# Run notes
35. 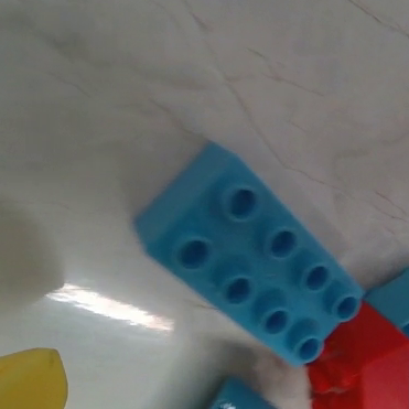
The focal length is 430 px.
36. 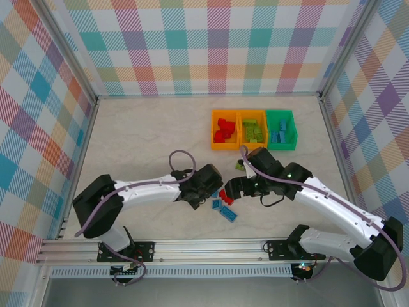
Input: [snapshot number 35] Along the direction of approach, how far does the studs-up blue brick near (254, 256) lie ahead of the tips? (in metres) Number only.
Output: 0.027
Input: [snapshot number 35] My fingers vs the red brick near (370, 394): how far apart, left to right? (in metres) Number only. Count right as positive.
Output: 0.031
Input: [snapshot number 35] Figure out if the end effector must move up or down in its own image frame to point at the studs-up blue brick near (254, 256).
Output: up
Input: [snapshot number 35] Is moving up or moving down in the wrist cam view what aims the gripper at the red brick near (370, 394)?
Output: down
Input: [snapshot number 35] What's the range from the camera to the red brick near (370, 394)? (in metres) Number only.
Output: 0.130
